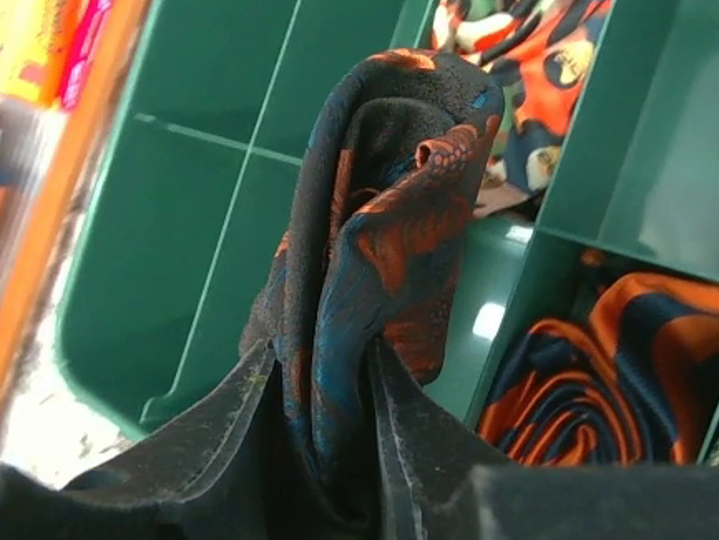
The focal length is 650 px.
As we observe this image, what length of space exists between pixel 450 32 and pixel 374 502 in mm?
148

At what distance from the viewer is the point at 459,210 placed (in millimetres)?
135

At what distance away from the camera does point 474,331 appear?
25.2 centimetres

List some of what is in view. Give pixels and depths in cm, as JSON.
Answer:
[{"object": "green divided tray", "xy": [231, 19], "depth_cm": 28.1}]

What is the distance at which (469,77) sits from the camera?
5.39 inches

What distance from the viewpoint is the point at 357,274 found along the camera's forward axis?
12.0 centimetres

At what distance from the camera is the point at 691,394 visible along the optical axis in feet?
0.533

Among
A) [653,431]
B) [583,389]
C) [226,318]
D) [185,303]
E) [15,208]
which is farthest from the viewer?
[15,208]

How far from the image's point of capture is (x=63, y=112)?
405mm

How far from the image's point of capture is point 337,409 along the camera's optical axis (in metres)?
0.115

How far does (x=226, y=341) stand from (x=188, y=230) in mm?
66

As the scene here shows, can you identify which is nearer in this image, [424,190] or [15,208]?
[424,190]

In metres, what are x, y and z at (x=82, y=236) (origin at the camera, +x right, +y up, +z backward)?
(-0.117, 0.014, -0.272)

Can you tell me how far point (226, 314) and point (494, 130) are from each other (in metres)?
0.157

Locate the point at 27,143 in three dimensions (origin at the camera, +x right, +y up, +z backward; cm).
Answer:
(-22.1, 8.4, -42.8)

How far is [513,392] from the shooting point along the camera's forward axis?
7.62 inches

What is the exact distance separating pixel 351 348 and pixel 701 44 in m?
0.181

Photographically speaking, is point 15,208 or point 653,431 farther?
point 15,208
